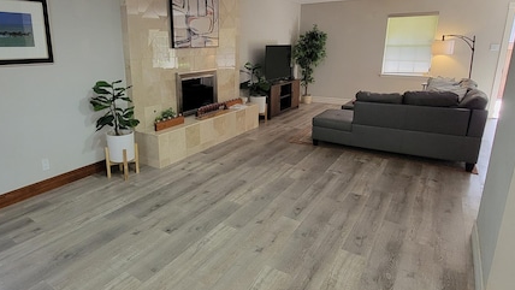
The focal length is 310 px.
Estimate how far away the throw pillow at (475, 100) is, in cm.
342.0
